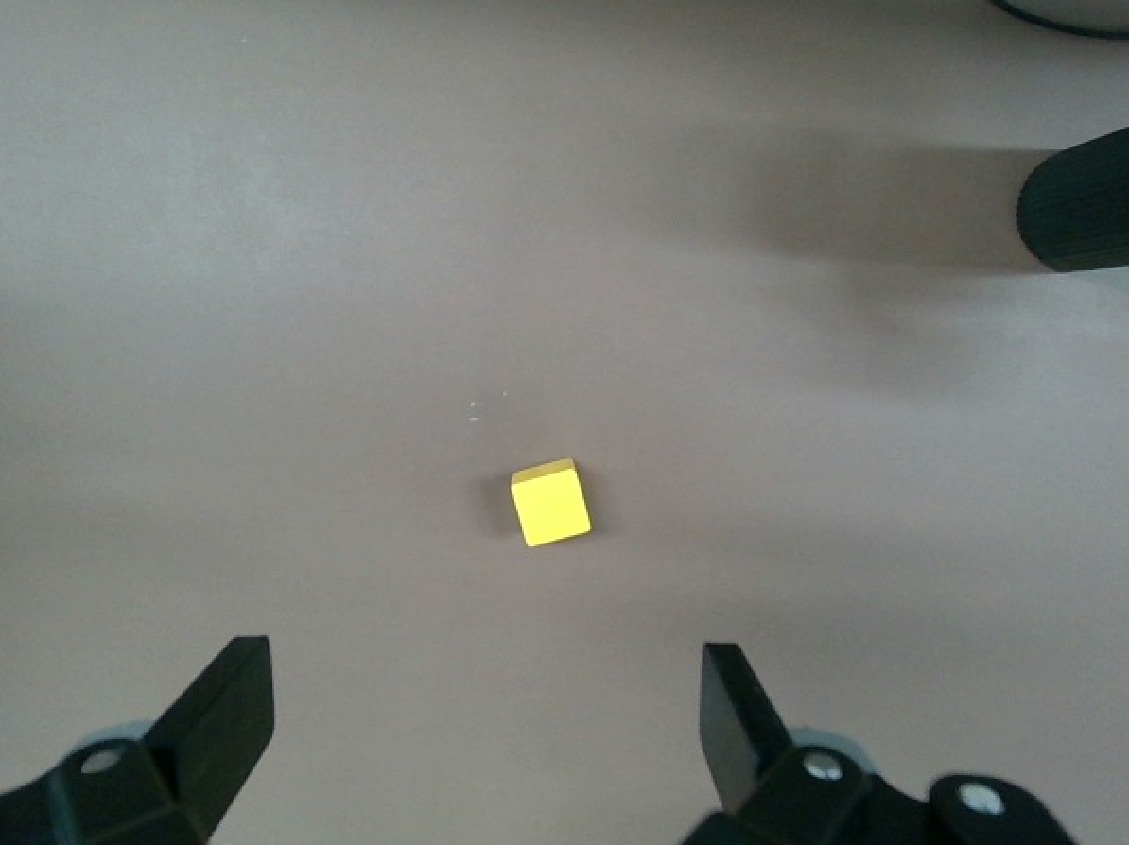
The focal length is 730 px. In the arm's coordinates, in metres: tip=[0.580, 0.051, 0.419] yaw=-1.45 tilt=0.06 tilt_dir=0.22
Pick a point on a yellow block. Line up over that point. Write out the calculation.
Yellow block: pixel (547, 494)
Where the gripper would land: (526, 439)
Offset right in the image ≈ 0.016 m
Offset up in the image ≈ -0.034 m
Image right, in the arm's axes = (cos(yaw), sin(yaw)) = (cos(-1.45), sin(-1.45)) = (0.121, -0.993)
Image up, in the arm's axes = (-sin(yaw), cos(yaw)) = (0.993, 0.121)
Move = offset right × image right + offset up × image up = 0.016 × (0.121, -0.993) + (-0.034) × (0.993, 0.121) = (-0.032, -0.020) m
Target = tip + move = (0.580, 0.051) + (-0.032, -0.020) = (0.548, 0.031) m
Distance to move = √((-0.032)² + (-0.020)²) = 0.038 m
Lined up before moving (within 0.02 m)? 0.038 ≥ 0.02, so no
